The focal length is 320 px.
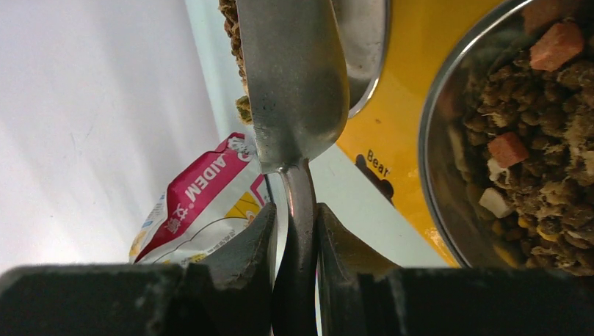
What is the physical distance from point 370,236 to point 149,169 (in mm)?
732

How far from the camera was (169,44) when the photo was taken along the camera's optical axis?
0.782 m

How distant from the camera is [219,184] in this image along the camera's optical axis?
1.677 ft

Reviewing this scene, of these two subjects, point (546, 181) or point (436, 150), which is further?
point (436, 150)

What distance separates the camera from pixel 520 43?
12.1 centimetres

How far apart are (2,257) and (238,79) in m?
0.760

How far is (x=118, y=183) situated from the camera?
2.760 feet

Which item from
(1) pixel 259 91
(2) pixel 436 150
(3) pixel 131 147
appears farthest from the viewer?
(3) pixel 131 147

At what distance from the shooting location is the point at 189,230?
0.471 meters

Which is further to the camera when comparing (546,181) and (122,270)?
(546,181)

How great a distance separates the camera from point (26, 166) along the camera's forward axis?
2.395 feet

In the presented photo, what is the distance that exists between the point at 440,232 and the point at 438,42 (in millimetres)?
91

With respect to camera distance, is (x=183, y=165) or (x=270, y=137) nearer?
(x=270, y=137)

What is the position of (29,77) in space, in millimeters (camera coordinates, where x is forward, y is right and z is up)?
(677, -580, 196)

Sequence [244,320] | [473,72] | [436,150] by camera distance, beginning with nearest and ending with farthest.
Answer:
[244,320] < [473,72] < [436,150]

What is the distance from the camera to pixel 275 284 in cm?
11.0

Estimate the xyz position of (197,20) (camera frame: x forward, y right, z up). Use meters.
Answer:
(0.674, -0.212, 0.315)

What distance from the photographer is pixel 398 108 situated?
0.538ft

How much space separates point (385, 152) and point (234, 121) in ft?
1.709

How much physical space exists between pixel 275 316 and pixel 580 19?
141 millimetres

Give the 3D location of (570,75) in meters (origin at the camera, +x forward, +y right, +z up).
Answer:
(0.106, 0.093, 0.031)

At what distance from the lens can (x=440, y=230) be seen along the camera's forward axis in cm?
16.0

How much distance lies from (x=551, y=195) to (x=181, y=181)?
0.481 metres
